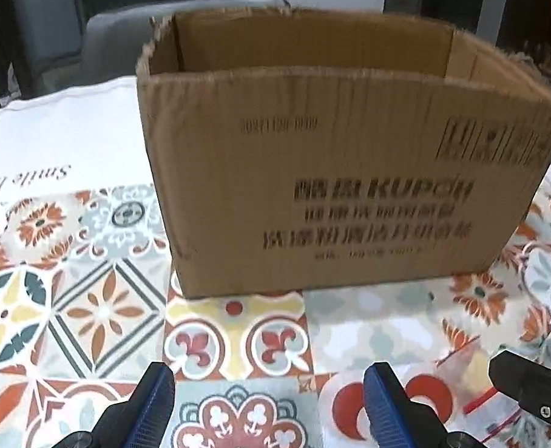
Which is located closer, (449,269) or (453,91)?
(453,91)

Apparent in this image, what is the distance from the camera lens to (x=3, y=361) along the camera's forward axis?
19.7 cm

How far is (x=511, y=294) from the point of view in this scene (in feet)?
0.817

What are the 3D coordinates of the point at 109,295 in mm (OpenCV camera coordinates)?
(-118, 48, 242)

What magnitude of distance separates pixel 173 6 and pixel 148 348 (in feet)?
1.885

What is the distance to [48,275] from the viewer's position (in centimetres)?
25.3

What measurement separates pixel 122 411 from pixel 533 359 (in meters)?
0.262

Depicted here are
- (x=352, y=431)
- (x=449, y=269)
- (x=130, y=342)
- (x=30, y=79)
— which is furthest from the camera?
(x=30, y=79)

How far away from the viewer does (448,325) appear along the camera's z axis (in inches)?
9.04

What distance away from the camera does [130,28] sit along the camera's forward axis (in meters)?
0.544

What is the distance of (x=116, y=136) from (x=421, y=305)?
36.6 centimetres

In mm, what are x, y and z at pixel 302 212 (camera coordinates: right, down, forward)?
(14, -6, 192)

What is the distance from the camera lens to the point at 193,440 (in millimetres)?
174

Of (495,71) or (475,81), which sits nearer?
(495,71)

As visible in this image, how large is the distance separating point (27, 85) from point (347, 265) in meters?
1.649

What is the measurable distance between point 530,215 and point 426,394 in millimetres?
243

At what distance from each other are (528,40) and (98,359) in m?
2.723

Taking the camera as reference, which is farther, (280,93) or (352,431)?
(352,431)

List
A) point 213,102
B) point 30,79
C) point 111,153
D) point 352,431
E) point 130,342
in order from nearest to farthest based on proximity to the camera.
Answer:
point 213,102 < point 352,431 < point 130,342 < point 111,153 < point 30,79

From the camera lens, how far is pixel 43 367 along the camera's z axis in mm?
198

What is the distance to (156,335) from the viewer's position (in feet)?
0.725

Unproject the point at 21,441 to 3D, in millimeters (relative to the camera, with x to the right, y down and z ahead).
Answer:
(-156, 126, 159)

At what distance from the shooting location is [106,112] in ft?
1.491
